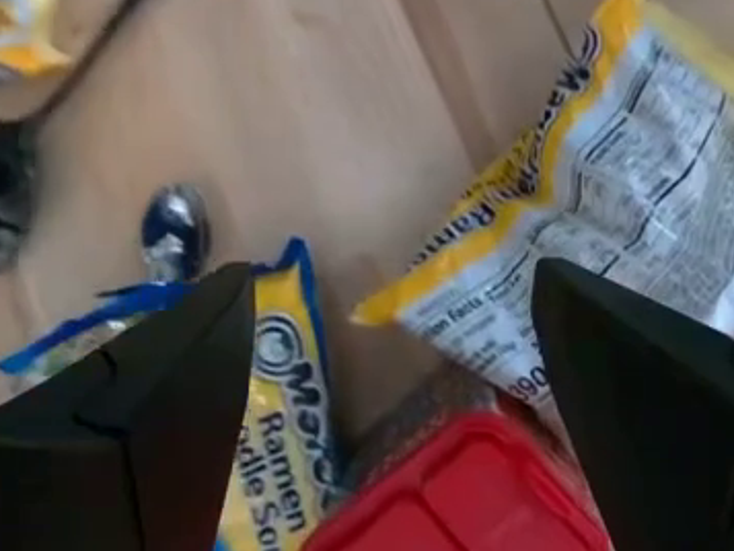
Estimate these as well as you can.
Which one, up or down in the camera frame, makes the tool point straight at the red box @ (482, 490)? Answer in a sentence.
Answer:
To point right at the red box @ (482, 490), the image-frame shift for the gripper is down.
Lateral shift needed to align the end effector with the yellow noodle pack @ (656, 208)? Answer in a sentence.
Answer:
With respect to the gripper tips, the lateral displacement of the yellow noodle pack @ (656, 208) is 6.8 cm to the right.
is the red box @ (482, 490) more right than the gripper fingers
Return a boolean.
Answer:
True
